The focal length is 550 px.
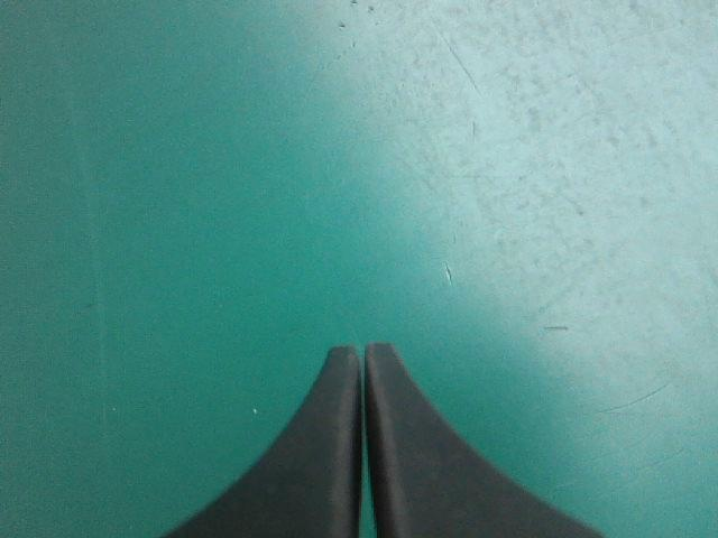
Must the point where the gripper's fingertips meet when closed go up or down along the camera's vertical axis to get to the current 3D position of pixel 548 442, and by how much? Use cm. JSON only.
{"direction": "down", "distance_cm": 5.3}

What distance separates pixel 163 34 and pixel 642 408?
302mm

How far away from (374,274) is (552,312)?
0.265 ft

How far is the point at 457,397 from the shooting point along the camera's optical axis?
0.810 feet

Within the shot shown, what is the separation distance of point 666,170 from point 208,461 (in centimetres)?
24.8

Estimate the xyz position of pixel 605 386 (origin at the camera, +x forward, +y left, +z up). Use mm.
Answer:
(232, -104, -60)

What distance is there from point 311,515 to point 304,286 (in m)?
0.21

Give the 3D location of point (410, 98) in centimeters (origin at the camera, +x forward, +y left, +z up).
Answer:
(27.0, -2.7, 7.0)

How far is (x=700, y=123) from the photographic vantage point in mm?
235

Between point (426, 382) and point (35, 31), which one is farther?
point (35, 31)

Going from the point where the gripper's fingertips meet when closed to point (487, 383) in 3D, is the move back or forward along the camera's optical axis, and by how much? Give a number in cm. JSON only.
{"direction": "forward", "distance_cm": 12.4}

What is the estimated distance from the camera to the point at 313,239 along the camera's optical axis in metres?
0.27

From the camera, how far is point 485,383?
0.802 ft

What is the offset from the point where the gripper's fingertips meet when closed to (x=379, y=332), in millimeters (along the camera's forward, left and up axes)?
(139, -10, -11)

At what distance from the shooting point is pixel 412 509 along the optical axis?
6.3cm

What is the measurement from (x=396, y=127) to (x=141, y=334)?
6.68 inches

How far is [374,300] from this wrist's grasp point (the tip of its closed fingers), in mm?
142

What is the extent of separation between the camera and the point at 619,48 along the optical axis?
24.7 centimetres

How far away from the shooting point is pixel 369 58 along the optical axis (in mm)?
278

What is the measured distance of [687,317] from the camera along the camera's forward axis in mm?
227

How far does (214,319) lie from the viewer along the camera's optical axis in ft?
0.93

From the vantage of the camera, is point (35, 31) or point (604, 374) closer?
point (604, 374)

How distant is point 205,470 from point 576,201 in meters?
0.21

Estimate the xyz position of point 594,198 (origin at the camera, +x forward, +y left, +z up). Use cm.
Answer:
(24.2, -10.4, 1.8)

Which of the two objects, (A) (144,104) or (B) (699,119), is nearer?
(B) (699,119)
